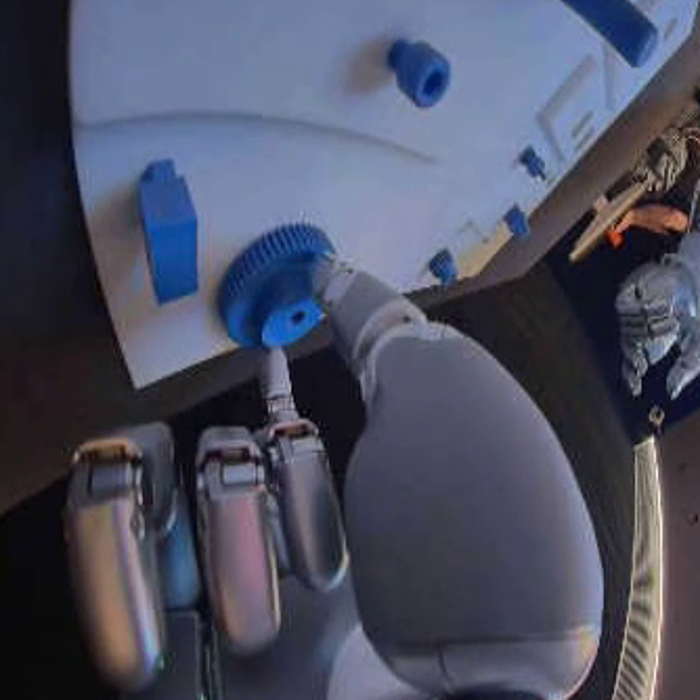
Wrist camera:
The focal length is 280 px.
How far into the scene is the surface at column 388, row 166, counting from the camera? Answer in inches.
4.6

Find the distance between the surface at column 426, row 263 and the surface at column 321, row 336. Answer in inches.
4.0

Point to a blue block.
column 168, row 229

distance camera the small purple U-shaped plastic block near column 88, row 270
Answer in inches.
not in this picture

